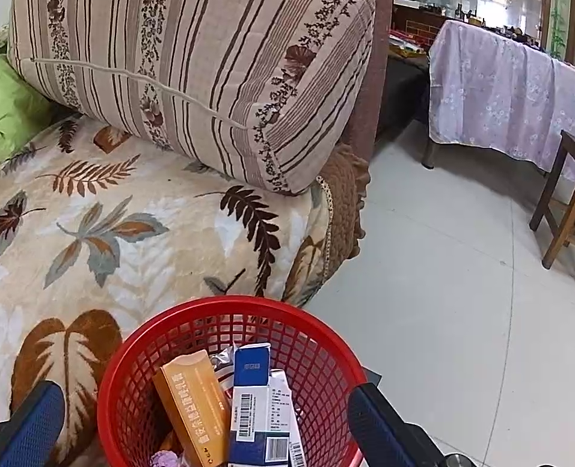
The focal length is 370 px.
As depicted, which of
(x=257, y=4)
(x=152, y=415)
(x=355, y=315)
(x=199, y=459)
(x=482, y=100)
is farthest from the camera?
(x=482, y=100)

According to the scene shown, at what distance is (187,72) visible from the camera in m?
0.458

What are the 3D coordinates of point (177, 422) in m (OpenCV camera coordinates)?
(-0.091, 0.165, 0.280)

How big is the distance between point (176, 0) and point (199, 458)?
545 millimetres

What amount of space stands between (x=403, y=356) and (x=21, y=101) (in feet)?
3.472

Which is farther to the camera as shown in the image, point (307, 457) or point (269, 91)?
point (269, 91)

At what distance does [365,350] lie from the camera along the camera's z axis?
84.1 cm

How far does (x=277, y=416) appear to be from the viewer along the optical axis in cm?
28.2

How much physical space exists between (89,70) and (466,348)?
1.072 meters

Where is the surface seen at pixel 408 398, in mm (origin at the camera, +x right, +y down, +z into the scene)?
(287, 353, 738)

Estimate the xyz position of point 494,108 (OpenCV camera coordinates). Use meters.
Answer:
(0.997, -0.599, 1.471)

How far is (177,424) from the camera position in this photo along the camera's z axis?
0.281 meters

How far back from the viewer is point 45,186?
49.6 cm

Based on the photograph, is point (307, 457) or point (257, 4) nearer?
point (307, 457)

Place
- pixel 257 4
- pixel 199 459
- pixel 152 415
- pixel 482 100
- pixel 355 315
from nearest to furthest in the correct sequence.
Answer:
pixel 199 459
pixel 152 415
pixel 257 4
pixel 355 315
pixel 482 100

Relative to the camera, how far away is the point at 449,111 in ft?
5.218

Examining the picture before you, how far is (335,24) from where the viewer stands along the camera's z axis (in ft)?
1.201

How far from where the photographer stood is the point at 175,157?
599 millimetres

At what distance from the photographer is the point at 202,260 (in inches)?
15.41

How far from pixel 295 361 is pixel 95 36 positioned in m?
0.599

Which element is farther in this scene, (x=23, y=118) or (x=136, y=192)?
(x=23, y=118)

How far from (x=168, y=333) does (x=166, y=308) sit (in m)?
0.037

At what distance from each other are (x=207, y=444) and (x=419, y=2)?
328.5 centimetres
